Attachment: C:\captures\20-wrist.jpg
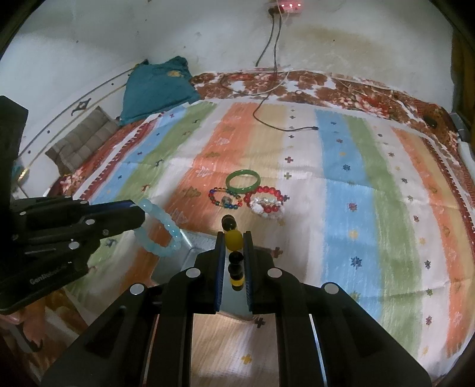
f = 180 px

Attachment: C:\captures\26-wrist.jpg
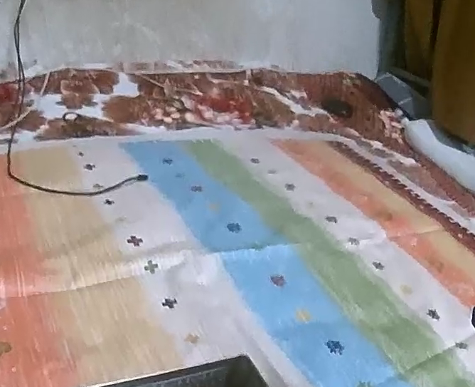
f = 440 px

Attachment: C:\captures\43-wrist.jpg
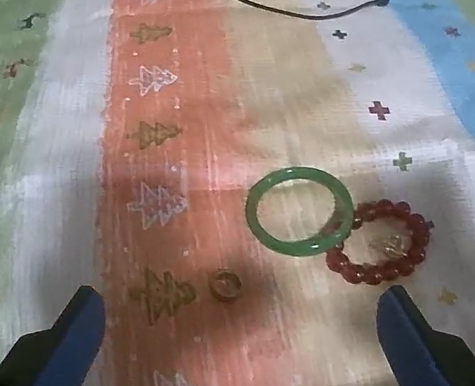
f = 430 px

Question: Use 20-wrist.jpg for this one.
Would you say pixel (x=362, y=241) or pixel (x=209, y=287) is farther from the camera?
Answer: Pixel (x=362, y=241)

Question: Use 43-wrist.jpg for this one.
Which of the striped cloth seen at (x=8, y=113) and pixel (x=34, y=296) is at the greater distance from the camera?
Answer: The striped cloth seen at (x=8, y=113)

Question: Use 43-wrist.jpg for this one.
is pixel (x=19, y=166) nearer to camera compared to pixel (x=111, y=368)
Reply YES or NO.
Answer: NO

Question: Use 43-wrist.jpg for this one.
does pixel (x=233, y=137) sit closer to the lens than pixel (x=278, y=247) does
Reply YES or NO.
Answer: NO

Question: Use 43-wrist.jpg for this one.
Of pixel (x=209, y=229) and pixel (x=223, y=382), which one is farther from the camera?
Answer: Pixel (x=209, y=229)

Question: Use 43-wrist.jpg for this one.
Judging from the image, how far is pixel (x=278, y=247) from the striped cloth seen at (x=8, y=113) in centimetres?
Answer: About 25.6 cm

